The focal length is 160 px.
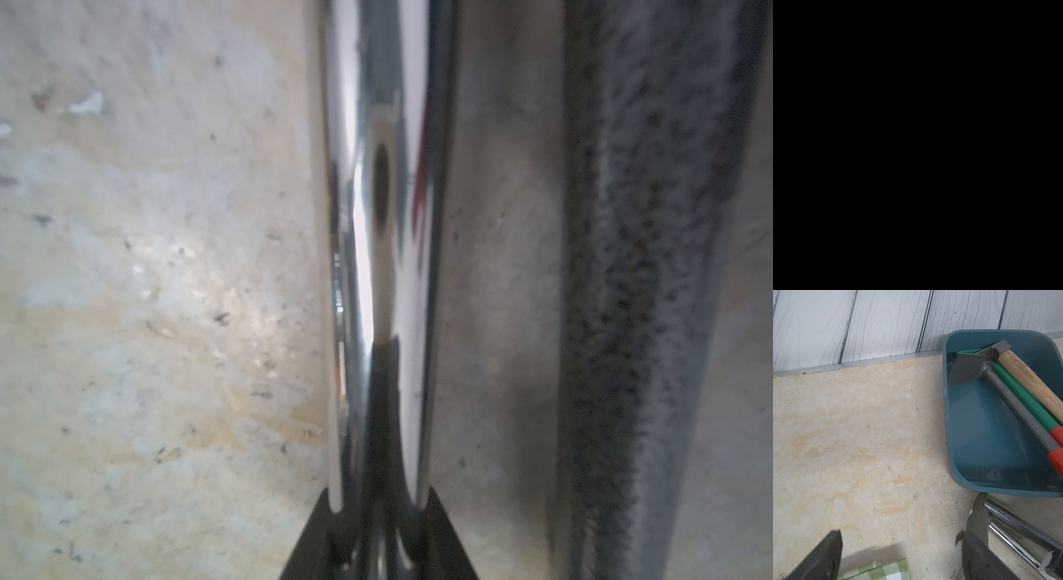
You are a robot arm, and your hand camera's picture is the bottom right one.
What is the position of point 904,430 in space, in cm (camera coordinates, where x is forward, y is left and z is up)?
(36.8, 3.3, 0.7)

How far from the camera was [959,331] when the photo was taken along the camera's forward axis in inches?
15.30

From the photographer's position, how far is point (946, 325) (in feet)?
1.48

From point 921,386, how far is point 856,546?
0.35 meters

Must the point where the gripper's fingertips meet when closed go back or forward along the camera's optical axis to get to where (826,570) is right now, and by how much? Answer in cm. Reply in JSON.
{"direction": "back", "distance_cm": 2.3}

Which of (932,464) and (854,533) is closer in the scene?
(854,533)

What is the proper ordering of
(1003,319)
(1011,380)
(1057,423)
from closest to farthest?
(1057,423)
(1011,380)
(1003,319)

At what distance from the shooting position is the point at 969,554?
81 millimetres

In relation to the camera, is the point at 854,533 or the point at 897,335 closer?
the point at 854,533

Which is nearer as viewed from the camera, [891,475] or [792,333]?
[891,475]

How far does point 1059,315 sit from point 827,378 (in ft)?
2.08

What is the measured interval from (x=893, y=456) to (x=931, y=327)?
332 millimetres

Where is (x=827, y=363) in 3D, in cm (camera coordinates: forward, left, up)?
(44.0, 25.9, 18.9)

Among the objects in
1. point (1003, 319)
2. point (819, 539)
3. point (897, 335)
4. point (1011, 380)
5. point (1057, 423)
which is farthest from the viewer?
point (1003, 319)

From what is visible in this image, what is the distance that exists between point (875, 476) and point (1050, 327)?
61.8cm

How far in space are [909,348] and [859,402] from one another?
0.21 metres

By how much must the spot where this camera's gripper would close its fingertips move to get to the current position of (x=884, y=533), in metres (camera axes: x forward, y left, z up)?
(0.190, 0.048, -0.113)

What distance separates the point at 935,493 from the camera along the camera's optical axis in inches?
12.61

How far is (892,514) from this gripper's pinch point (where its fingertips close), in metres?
0.22

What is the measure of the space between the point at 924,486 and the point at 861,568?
168 mm

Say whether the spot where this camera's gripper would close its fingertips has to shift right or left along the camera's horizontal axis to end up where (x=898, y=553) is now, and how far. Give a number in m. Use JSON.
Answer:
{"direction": "left", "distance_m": 0.022}

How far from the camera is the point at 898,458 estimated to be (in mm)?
340

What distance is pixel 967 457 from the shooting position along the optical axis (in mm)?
354

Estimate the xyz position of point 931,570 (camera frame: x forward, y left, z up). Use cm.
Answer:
(26.9, -2.2, -21.4)

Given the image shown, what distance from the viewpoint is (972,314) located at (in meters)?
0.45

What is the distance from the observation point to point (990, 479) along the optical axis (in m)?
0.34

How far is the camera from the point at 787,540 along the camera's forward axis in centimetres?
25.6
